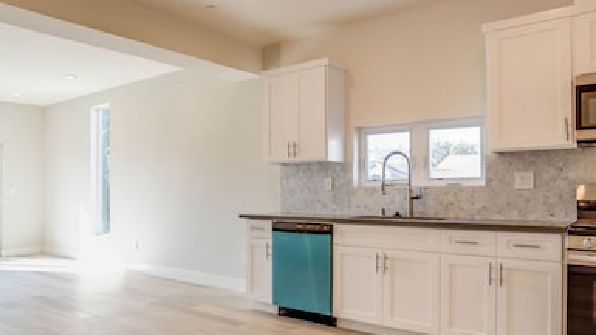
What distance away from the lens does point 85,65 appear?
6123 millimetres

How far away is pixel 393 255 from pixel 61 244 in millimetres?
6693

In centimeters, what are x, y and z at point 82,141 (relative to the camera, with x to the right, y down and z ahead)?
(-358, -42, 793)

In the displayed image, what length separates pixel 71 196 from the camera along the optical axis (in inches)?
319

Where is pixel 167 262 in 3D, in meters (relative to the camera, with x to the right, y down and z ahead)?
(-1.73, 1.27, 6.30)

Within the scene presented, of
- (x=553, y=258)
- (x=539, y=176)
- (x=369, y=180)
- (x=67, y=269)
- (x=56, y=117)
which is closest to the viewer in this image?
(x=553, y=258)

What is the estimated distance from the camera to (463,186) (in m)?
4.07

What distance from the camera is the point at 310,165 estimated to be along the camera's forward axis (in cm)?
497

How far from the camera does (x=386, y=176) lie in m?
4.54

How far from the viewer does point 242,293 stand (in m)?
5.33

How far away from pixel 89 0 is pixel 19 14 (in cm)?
53

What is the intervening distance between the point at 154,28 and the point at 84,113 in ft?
14.0

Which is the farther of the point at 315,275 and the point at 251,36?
the point at 251,36

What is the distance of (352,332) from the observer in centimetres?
393

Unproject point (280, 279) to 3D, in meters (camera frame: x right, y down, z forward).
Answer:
(-0.16, 1.03, 4.40)

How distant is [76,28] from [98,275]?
373cm

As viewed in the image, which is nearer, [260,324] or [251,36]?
[260,324]

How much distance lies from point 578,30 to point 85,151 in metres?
6.99

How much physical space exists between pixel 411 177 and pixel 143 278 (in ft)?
12.4

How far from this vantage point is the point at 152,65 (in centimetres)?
622

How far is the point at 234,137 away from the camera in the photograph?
18.7 feet

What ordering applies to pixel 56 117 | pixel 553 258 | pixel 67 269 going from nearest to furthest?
pixel 553 258 < pixel 67 269 < pixel 56 117
